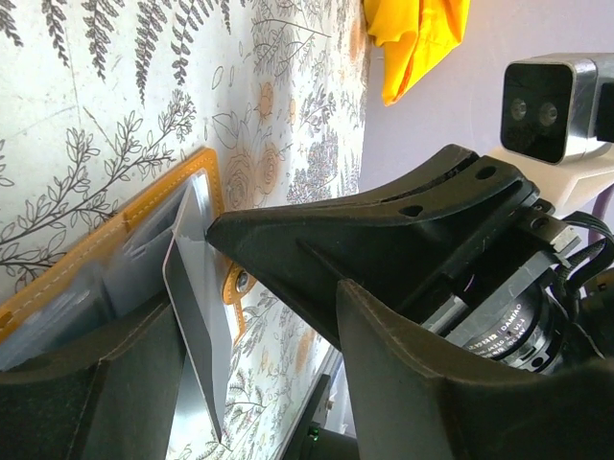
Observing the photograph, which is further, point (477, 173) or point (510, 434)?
point (477, 173)

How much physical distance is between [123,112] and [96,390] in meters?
0.083

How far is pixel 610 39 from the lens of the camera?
0.507 metres

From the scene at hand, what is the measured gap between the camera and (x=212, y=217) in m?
0.178

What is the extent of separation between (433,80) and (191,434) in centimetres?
52.5

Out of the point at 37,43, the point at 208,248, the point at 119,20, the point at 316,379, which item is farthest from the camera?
the point at 316,379

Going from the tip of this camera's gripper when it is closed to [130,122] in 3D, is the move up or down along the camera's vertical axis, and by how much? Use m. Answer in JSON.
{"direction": "up", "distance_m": 0.053}

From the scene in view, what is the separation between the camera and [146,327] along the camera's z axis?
94 mm

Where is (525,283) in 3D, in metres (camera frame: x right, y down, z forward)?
(0.083, 0.020, 0.164)

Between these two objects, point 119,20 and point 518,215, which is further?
point 518,215

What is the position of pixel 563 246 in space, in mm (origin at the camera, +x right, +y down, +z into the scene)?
(91, 6, 155)

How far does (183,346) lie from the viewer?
5.32 inches

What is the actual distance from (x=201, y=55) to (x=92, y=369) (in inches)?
4.98

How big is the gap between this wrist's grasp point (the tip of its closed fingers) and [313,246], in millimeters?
32

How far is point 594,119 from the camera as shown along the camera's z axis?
17.3cm

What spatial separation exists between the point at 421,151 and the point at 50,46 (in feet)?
1.785

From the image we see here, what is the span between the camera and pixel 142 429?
0.090 m

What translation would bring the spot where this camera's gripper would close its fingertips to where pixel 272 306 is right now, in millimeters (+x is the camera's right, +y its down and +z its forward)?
(-8, 31, 129)

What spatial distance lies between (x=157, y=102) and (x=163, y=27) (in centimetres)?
2.4

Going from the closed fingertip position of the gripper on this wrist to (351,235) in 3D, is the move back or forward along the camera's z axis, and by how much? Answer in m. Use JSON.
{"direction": "forward", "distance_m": 0.023}

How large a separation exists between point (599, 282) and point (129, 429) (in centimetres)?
21.1

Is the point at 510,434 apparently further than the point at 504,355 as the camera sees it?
No

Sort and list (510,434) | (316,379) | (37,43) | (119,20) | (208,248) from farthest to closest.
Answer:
(316,379) > (208,248) > (119,20) > (37,43) > (510,434)

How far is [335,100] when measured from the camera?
0.372 metres

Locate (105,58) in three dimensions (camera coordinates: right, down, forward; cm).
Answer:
(-5.6, -4.7, 10.9)

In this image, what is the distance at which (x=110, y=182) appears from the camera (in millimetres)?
117

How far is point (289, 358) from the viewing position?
13.19 inches
